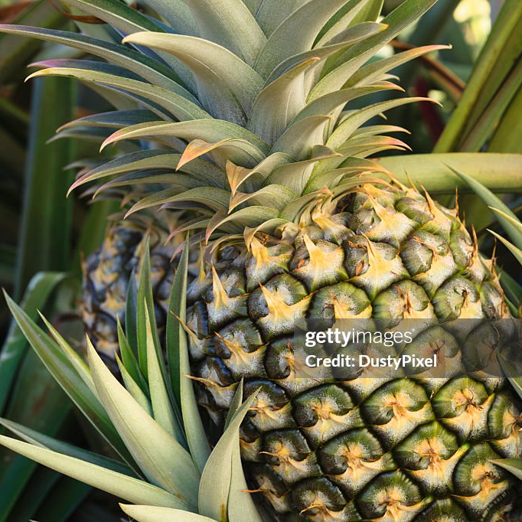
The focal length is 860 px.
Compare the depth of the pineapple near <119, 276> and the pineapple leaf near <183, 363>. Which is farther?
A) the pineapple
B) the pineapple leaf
A
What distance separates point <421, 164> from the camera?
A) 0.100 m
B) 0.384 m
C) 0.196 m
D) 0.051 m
B
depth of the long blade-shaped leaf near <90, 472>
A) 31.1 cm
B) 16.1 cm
A
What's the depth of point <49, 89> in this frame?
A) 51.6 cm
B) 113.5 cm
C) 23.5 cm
A
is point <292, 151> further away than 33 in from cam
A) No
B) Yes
A
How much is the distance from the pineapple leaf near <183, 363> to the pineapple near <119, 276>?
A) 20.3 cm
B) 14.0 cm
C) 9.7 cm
C
